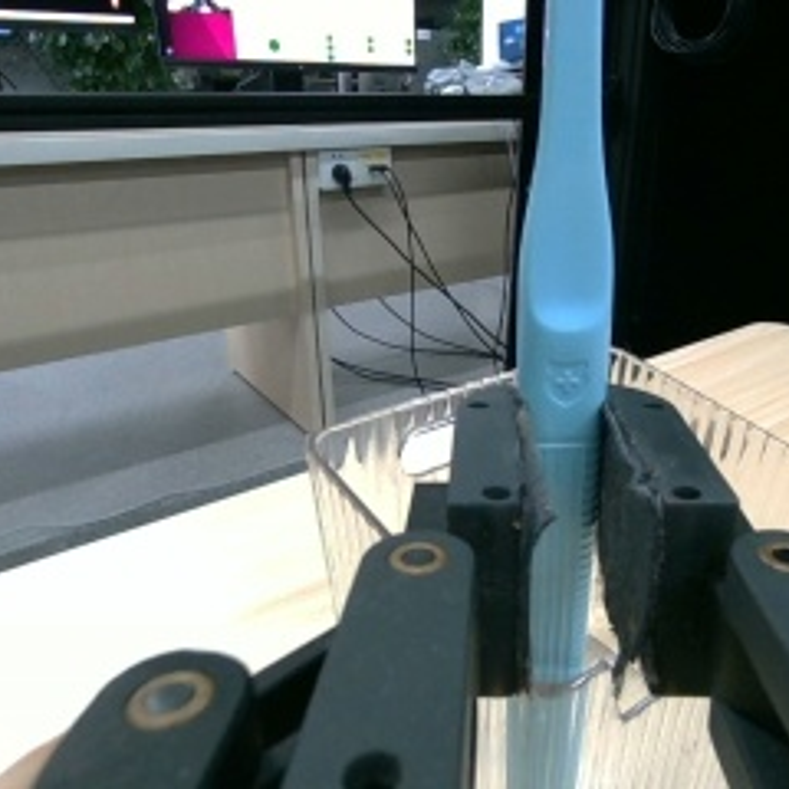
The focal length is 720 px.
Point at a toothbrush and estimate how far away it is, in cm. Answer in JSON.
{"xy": [567, 241], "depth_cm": 9.2}
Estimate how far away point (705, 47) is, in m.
1.112
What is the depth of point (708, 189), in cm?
125.6
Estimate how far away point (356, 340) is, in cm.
200.6
